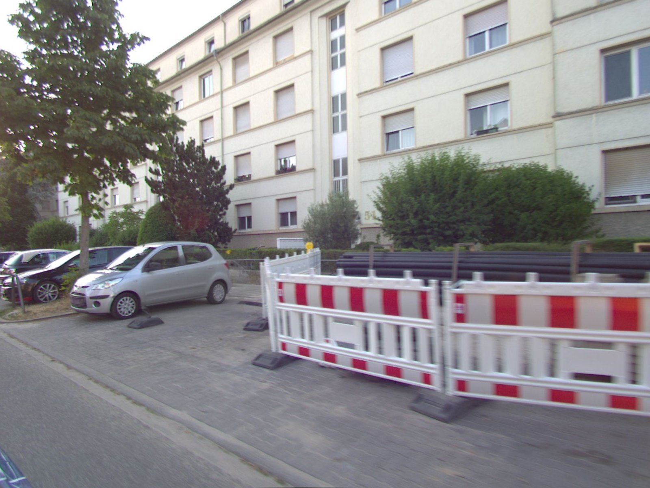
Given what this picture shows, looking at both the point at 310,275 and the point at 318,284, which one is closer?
the point at 318,284

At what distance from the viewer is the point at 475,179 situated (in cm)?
1096

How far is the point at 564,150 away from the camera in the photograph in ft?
43.7

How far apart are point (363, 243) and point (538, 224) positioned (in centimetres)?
693

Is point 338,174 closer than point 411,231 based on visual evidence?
No

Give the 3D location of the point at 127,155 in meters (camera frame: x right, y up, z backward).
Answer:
(-4.54, 1.97, -9.09)

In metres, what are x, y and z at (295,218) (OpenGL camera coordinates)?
(-1.71, 1.37, -22.83)

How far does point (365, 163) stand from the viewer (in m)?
19.0

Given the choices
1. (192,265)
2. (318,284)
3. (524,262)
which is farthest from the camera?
(192,265)

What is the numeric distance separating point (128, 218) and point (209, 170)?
830 cm

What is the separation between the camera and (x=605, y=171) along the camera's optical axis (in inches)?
504

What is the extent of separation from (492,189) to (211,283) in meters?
7.74

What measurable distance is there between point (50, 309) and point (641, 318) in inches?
426

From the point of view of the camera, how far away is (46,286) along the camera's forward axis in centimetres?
1071

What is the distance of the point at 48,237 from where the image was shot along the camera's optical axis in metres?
36.3

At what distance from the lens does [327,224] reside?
13.6m

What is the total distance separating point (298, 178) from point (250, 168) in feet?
14.1

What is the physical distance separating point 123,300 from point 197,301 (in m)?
1.47

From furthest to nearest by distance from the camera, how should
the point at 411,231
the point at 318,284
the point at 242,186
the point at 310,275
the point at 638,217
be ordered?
the point at 242,186 > the point at 638,217 > the point at 411,231 > the point at 310,275 > the point at 318,284

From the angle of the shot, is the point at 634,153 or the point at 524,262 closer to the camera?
the point at 524,262

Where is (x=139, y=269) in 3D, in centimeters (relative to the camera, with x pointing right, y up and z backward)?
(-354, -47, -754)

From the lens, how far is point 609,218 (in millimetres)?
12568

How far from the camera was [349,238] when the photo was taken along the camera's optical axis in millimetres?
13721
